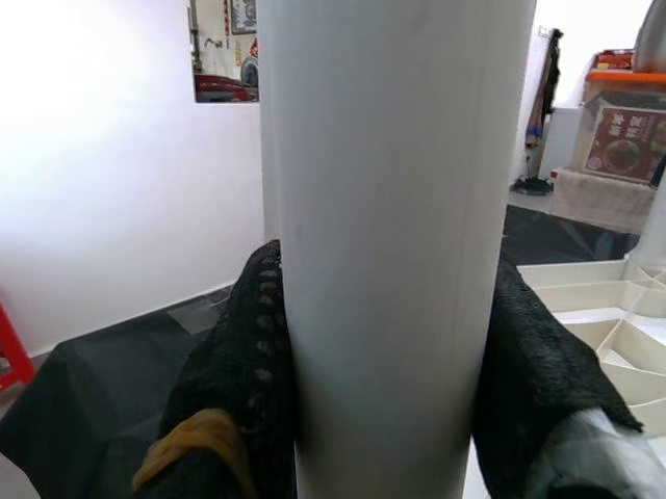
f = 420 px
Query: How far back from the lens is the spot at pixel (458, 389) in inches? Number only.
Result: 2.5
Query: Is the gap between the camera and the spot at pixel (435, 403) smaller than 1 inch?
Result: No
Query: How far away from the viewer does the spot at pixel (260, 268) sit in inches? Number only.
Result: 2.9
Query: In this picture, how far from the camera is the spot at pixel (540, 330) in inches? Number only.
Result: 2.4
Query: Depth of the spot at pixel (440, 299) from the viewer in inches? Number only.
Result: 2.2
Query: Estimate depth: the spot at pixel (258, 352). Give it in inches. Number only.
Result: 2.4
